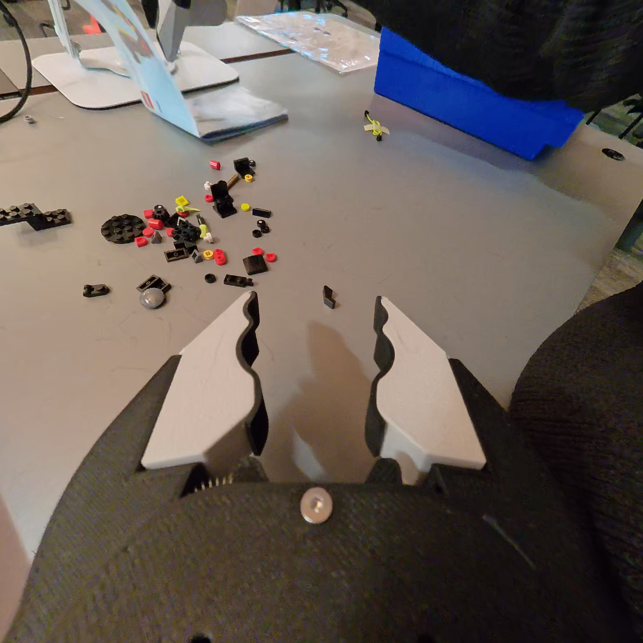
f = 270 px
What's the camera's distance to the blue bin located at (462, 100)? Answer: 14.7 inches
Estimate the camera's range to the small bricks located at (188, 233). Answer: 8.7 inches
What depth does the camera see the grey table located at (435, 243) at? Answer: 10.4 inches
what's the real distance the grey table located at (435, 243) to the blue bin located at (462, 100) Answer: 10.5 inches
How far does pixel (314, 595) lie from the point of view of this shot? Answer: 1.6 inches
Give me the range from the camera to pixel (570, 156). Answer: 15.7 inches
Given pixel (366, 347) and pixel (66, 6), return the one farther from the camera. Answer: pixel (66, 6)
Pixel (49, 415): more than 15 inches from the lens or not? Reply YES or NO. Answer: NO
